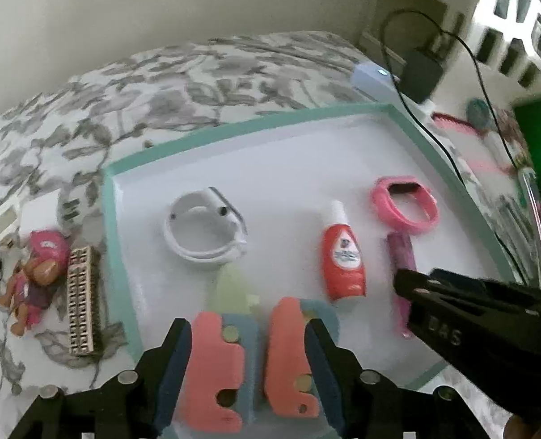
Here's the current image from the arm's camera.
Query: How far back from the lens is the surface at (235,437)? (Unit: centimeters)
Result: About 12.4 cm
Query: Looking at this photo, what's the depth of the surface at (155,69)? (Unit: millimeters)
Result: About 323 mm
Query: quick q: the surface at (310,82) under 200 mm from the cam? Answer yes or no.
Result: No
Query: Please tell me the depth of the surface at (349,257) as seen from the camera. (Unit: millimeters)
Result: About 171 mm
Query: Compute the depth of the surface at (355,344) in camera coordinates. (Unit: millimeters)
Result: About 161 mm
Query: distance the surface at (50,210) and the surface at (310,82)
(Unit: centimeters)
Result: About 31.8 cm
